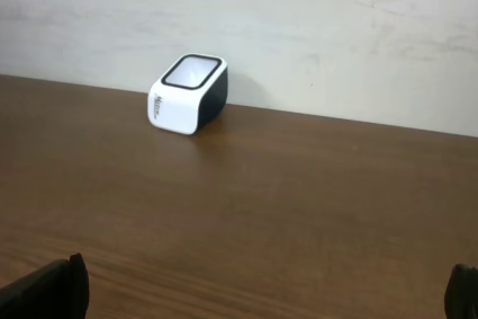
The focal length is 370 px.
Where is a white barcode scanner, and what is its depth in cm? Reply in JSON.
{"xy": [189, 92], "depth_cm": 52.9}
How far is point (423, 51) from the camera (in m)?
0.54
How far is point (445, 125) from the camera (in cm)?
58.4
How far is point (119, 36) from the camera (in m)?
0.66
